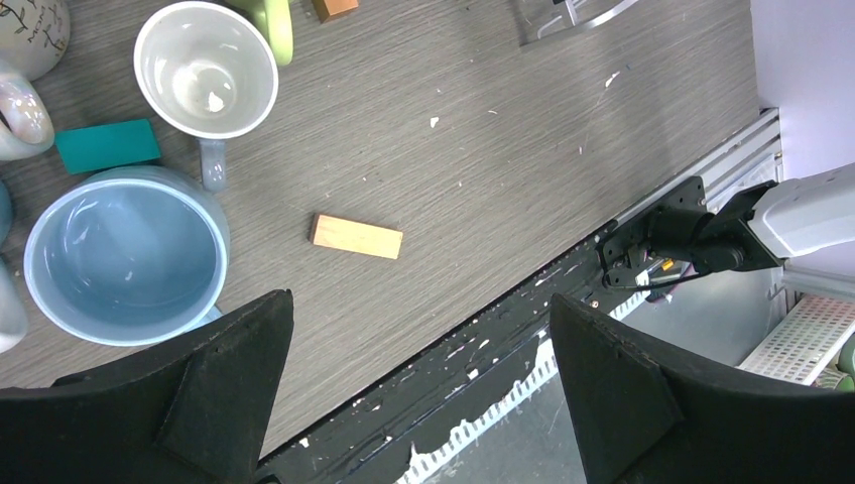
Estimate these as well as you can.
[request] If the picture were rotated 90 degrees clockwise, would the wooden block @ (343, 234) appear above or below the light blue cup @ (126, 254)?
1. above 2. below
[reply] 2
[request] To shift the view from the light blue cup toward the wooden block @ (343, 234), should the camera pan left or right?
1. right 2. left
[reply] 1
